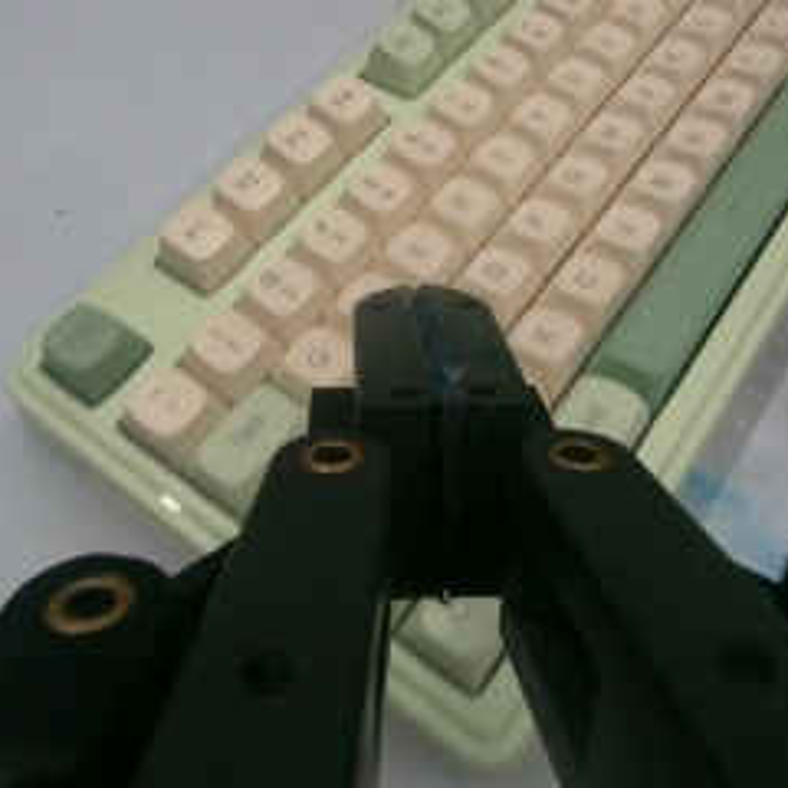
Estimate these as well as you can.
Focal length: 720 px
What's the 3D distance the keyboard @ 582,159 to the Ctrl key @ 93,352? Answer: About 5.1 inches
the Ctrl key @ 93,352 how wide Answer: About 0.8 inches
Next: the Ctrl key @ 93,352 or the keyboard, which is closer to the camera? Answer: The Ctrl key
